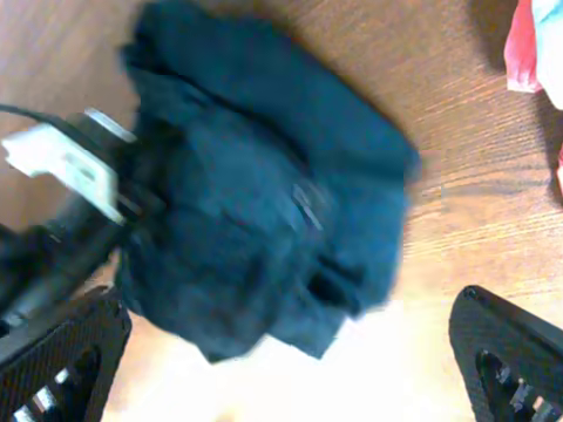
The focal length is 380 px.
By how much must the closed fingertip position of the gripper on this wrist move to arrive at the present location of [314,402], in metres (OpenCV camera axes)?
(0.036, 0.178, 0.325)

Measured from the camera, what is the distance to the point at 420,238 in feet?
0.947

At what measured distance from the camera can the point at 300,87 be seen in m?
0.287

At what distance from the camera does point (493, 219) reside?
25.6 centimetres

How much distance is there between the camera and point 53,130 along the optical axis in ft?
0.757

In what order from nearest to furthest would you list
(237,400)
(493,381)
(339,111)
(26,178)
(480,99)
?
(493,381)
(480,99)
(339,111)
(237,400)
(26,178)

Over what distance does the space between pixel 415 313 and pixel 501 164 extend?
0.139 meters

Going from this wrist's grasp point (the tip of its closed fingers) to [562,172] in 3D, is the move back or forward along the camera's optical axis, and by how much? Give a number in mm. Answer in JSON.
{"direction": "forward", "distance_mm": 123}

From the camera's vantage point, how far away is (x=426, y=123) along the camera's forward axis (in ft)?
0.842

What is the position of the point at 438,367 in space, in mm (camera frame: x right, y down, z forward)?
(133, 133, 321)

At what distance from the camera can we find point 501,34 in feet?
0.714

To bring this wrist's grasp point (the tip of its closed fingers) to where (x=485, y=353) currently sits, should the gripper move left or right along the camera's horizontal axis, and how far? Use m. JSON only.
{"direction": "right", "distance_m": 0.044}

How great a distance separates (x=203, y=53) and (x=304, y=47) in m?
0.082

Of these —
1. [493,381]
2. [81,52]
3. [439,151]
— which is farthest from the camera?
[81,52]

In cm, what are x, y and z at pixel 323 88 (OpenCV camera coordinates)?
(3.1, -9.0, 27.9)

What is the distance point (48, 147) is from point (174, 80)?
0.115 m

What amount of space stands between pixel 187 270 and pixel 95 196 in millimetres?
106

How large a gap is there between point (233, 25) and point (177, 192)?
0.139 m

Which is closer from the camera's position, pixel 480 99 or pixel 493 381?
pixel 493 381

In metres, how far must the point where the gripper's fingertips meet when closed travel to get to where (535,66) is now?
0.182

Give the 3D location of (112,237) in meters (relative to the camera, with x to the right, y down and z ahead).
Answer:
(-0.128, 0.020, 0.290)

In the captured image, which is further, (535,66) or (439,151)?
(439,151)

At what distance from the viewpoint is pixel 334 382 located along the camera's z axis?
0.393 meters

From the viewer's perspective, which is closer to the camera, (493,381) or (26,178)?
(493,381)

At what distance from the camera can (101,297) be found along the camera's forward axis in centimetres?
8.8

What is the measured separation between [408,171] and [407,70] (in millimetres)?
69

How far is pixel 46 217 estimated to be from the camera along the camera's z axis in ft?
1.952
